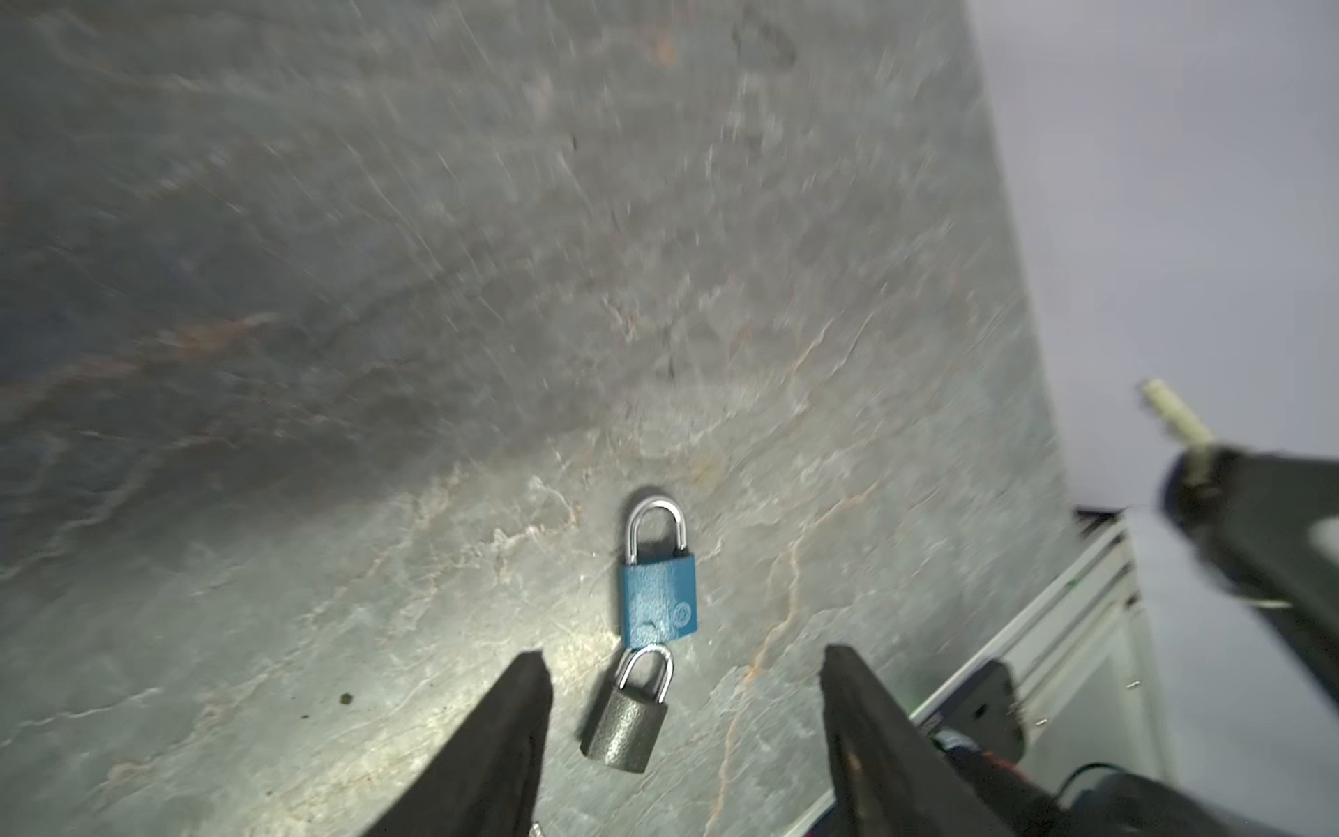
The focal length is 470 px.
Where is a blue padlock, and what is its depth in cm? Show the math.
Position in the image: (657, 582)
Endpoints: (620, 572), (694, 571)
Apparent size = √((694 - 620)² + (572 - 571)²) = 74 px
Physical size ≈ 3.7 cm
Depth = focal length × physical size / apparent size = 470 × 3.7 / 74 = 23.5 cm
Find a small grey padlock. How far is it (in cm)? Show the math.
Position in the image: (621, 736)
Endpoints: (601, 692), (664, 716)
Apparent size = √((664 - 601)² + (716 - 692)²) = 67 px
Physical size ≈ 3.2 cm
Depth = focal length × physical size / apparent size = 470 × 3.2 / 67 = 22.4 cm
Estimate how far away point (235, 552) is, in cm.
16.4
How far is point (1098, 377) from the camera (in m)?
0.414
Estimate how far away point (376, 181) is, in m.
0.191
